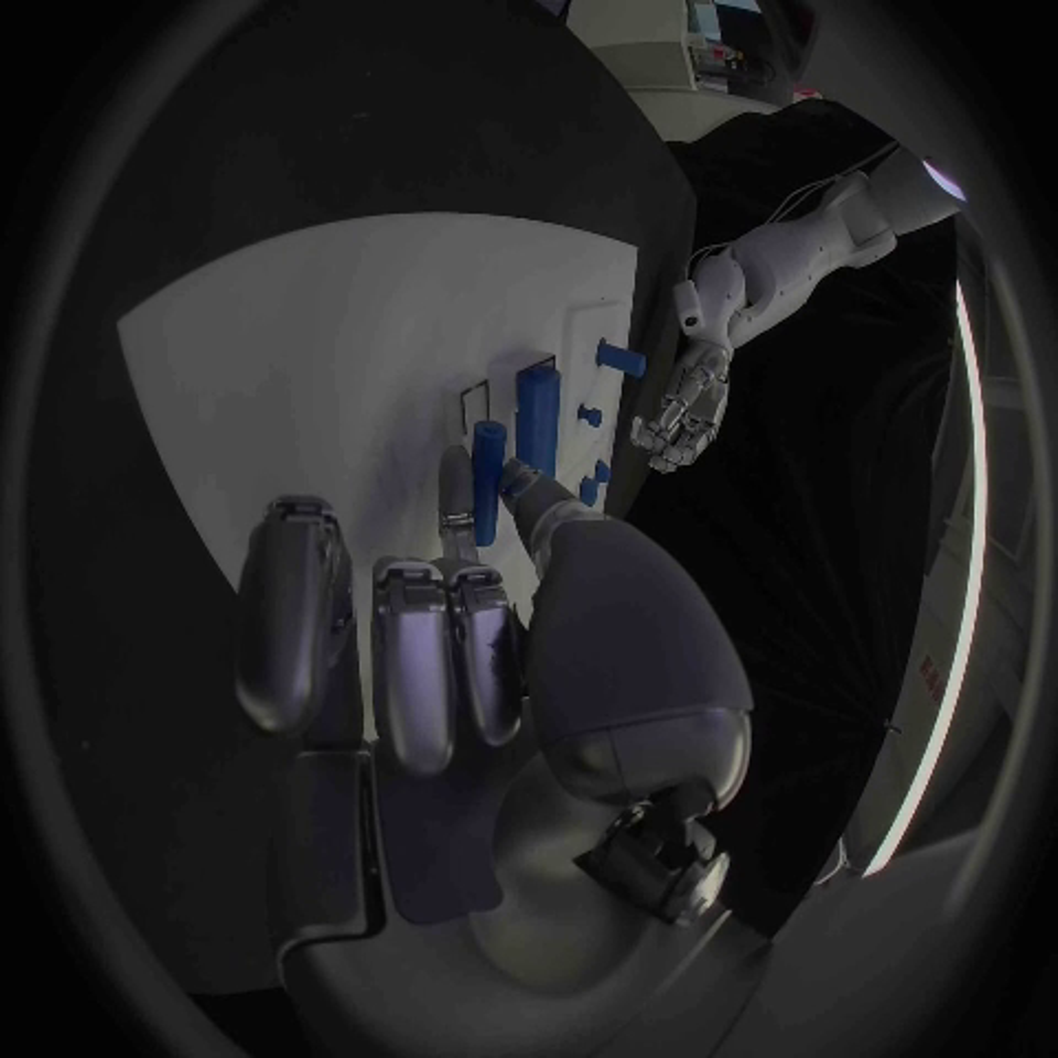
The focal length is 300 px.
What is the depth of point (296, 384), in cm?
8.7
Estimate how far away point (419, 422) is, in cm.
14.2
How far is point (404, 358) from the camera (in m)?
0.12
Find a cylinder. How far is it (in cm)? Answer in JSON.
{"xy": [538, 386], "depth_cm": 16.1}
